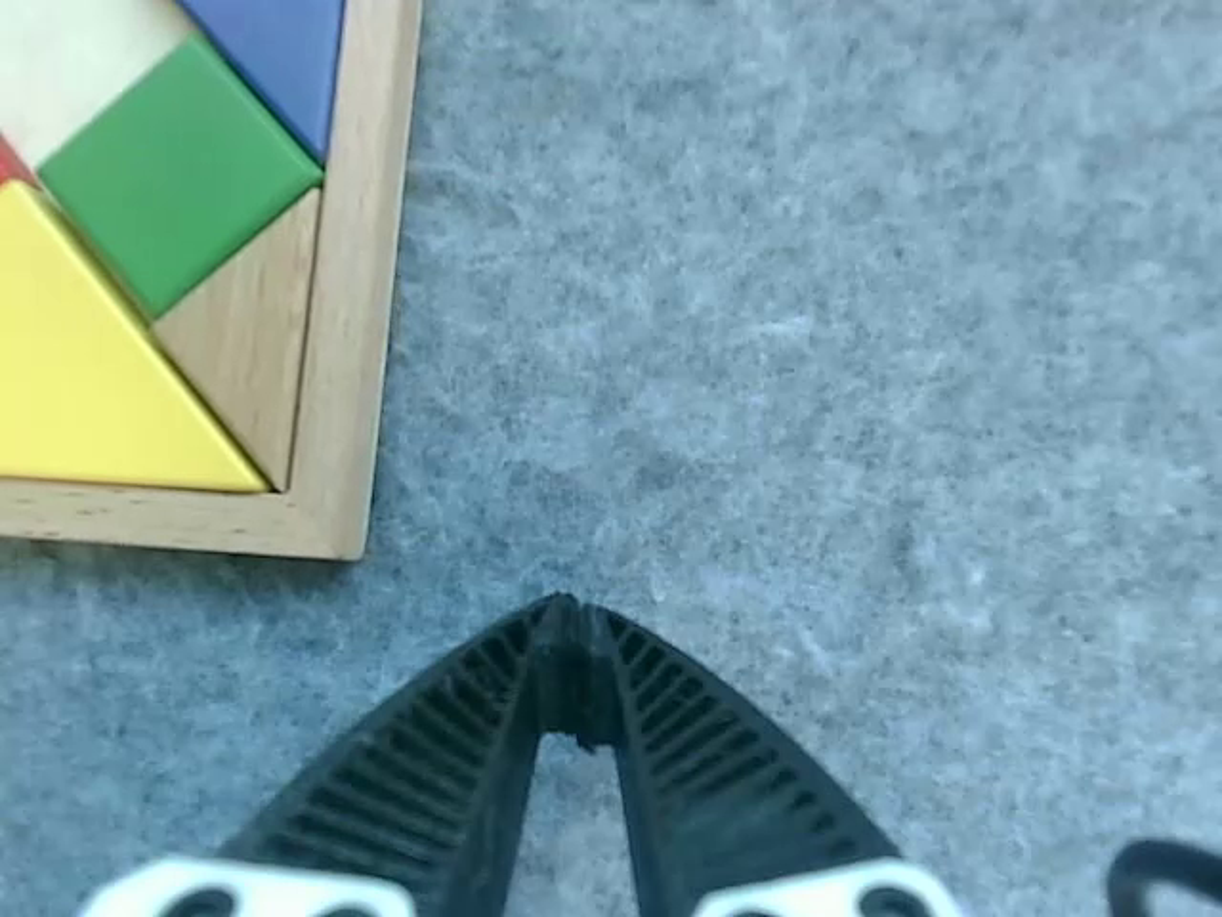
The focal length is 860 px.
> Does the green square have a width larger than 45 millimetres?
no
